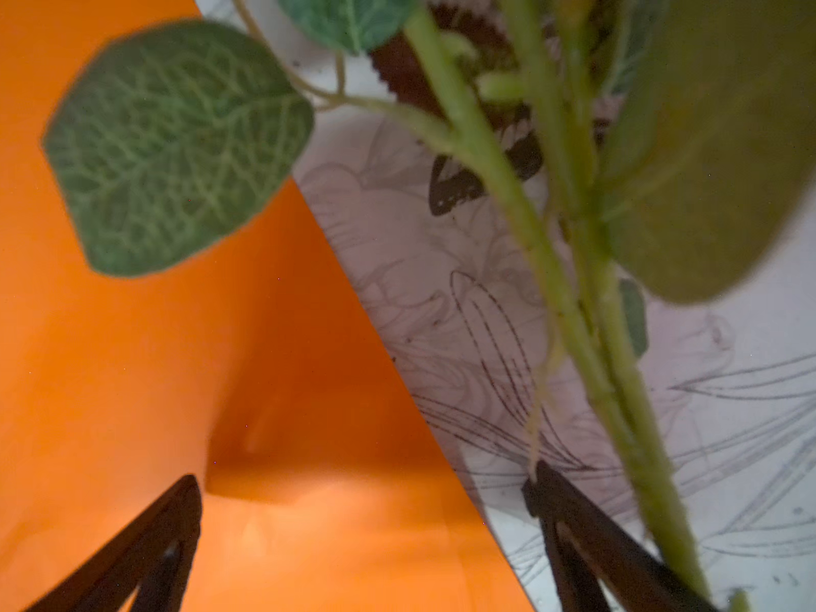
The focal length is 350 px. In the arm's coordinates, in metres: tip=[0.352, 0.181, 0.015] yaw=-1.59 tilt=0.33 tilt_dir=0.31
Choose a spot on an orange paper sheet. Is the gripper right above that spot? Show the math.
Orange paper sheet: pixel (71, 385)
Going straight down, the gripper lands at: (365, 479)
Offset right in the image: about -0.087 m
Offset up in the image: about 0.025 m
Image right, in the arm's axes = (cos(yaw), sin(yaw)) = (cos(-1.59), sin(-1.59)) = (-0.019, -1.000)
Image up, in the arm's axes = (-sin(yaw), cos(yaw)) = (1.000, -0.019)
Move = offset right * image right + offset up * image up = -0.087 * (-0.019, -1.000) + 0.025 * (1.000, -0.019) = (0.027, 0.087) m
Goal = tip + move = (0.352, 0.181) + (0.027, 0.087) = (0.379, 0.268) m
Length of the move = sqrt(0.027^2 + 0.087^2) = 0.091 m
Lined up (within 0.02 m)? 0.091 >= 0.02, so no
